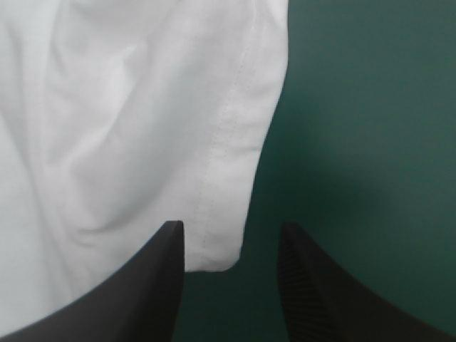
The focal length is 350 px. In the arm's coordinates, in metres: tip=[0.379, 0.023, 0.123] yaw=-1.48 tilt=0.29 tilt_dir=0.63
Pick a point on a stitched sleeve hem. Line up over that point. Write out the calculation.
Stitched sleeve hem: at (228, 127)
Where the gripper would land: (242, 215)
Gap right in the image ≈ -0.007 m
Gap up in the image ≈ 0.040 m
Image right, in the arm's axes = (cos(yaw), sin(yaw)) = (cos(-1.48), sin(-1.48)) = (0.091, -0.996)
Image up, in the arm's axes = (-sin(yaw), cos(yaw)) = (0.996, 0.091)
Move = gap right · image right + gap up · image up = -0.007 · (0.091, -0.996) + 0.040 · (0.996, 0.091) = (0.039, 0.011) m
Target = tip + move = (0.379, 0.023) + (0.039, 0.011) = (0.418, 0.034) m
Length of the move = √(0.039² + 0.011²) = 0.041 m
Already lined up (within 0.02 m)? 0.041 ≥ 0.02, so no
